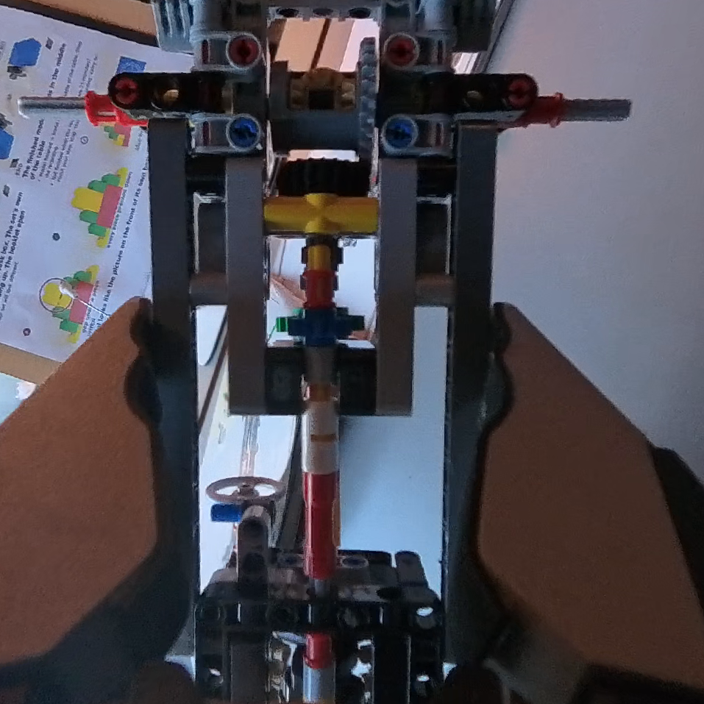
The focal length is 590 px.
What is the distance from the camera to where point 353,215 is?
0.125 metres

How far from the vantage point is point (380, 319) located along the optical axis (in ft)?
0.410

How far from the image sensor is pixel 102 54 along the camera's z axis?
1.642 ft

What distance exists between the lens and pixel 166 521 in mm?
75

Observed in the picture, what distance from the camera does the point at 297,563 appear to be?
14.6cm

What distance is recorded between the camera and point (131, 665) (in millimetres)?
68

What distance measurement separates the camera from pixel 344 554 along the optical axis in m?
0.152

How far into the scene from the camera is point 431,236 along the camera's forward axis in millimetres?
130

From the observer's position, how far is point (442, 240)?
130mm
